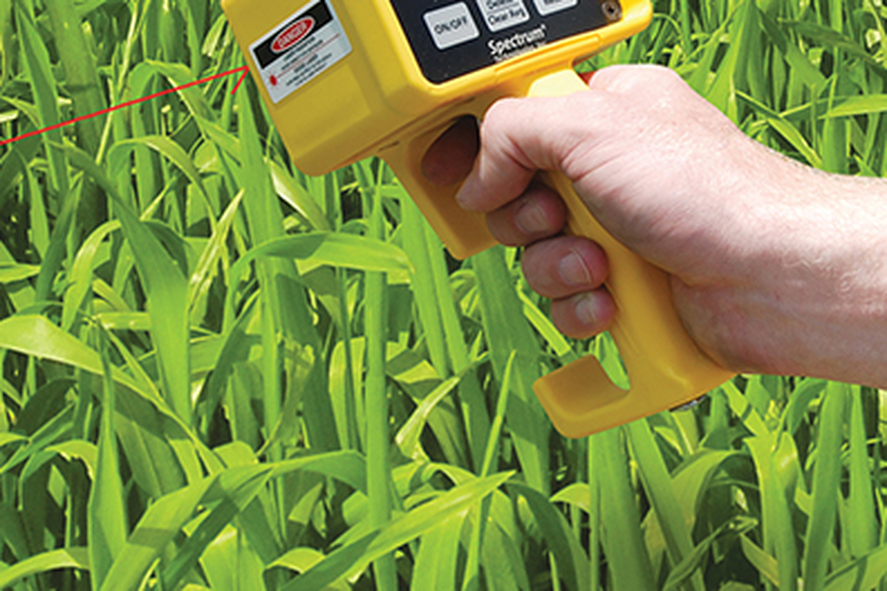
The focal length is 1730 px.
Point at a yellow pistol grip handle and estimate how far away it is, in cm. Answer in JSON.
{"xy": [632, 330], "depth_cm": 66.2}
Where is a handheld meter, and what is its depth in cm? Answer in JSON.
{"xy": [451, 34], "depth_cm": 66.3}
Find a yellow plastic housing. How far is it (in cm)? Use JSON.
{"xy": [424, 110], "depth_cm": 65.3}
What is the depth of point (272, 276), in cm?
71.0
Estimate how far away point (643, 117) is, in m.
0.668
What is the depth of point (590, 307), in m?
0.677
